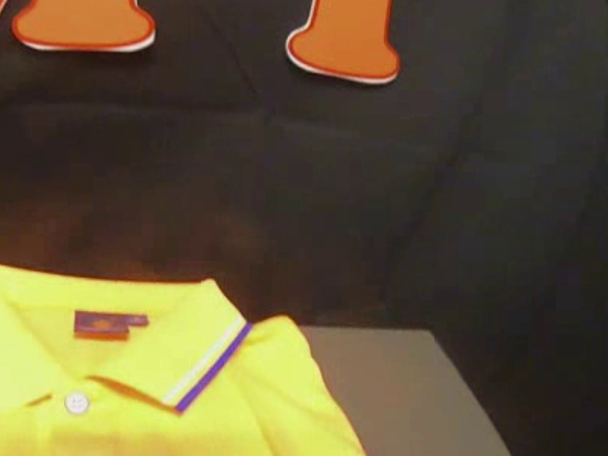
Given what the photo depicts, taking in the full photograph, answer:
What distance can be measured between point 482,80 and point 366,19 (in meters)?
0.245

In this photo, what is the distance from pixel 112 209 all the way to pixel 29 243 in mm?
131

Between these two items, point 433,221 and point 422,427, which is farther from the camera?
point 433,221

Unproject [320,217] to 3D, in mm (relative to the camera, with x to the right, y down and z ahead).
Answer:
(27, -19, 785)

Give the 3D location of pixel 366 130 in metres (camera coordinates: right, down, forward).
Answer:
(0.102, -0.167, 0.745)

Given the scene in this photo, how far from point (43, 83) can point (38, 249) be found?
27.2 cm

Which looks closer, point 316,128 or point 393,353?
point 393,353

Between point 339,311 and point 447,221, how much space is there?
27.3 cm

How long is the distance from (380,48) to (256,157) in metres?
0.273

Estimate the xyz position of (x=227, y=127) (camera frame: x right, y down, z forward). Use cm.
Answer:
(-9.4, -15.5, 66.0)

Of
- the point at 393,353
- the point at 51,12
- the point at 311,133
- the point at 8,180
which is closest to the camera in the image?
the point at 393,353

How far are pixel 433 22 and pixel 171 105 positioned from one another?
447 millimetres

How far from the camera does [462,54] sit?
2.474 feet

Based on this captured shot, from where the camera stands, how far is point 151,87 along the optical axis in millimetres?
595

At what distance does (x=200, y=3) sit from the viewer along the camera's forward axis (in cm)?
57.1

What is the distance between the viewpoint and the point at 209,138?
657mm

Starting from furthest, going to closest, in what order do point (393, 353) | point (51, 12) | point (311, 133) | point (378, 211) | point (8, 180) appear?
point (378, 211), point (311, 133), point (8, 180), point (51, 12), point (393, 353)

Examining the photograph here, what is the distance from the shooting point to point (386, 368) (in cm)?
36.2

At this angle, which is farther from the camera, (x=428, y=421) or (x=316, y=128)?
(x=316, y=128)

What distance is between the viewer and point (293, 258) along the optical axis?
803 millimetres

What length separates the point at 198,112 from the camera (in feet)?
2.085

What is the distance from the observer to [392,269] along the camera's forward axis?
2.926 ft

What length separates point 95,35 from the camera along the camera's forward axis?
53.5cm
